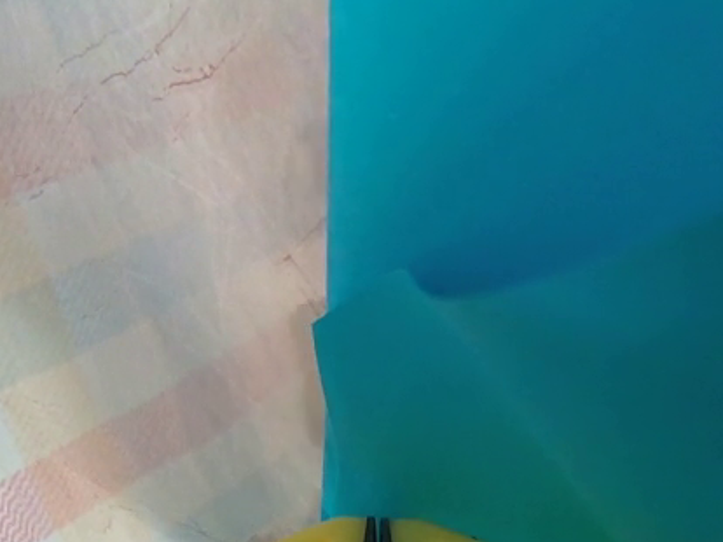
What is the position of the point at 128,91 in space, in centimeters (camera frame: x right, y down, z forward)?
(-3.2, -2.5, 9.6)

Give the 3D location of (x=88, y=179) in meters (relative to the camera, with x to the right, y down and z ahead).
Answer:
(-0.047, -0.016, 0.118)

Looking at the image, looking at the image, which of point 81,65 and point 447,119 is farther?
point 81,65

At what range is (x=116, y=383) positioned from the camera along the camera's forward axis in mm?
152

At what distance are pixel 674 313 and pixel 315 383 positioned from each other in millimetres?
53

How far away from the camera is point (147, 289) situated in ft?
0.389

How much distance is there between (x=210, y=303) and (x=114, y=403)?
69mm

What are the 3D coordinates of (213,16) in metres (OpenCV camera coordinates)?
(-0.016, -0.028, 0.076)

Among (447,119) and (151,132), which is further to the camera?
(151,132)

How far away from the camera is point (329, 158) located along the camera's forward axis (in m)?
0.071

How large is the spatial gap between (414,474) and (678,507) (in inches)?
1.28

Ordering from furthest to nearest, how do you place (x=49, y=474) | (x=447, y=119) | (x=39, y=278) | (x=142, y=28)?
(x=49, y=474) > (x=39, y=278) > (x=142, y=28) > (x=447, y=119)

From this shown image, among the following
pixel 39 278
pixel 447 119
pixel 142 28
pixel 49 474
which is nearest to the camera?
pixel 447 119

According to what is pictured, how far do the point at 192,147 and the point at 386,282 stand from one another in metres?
0.036

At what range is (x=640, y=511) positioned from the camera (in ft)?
0.191

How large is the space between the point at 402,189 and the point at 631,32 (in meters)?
0.025

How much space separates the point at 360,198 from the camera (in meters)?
0.069

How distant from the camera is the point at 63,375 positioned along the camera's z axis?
0.591 feet

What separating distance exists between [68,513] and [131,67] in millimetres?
211

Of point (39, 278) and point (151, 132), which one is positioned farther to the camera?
point (39, 278)

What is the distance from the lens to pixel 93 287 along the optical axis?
137 millimetres

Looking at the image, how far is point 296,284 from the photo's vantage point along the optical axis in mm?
86

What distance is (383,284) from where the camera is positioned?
2.81 inches
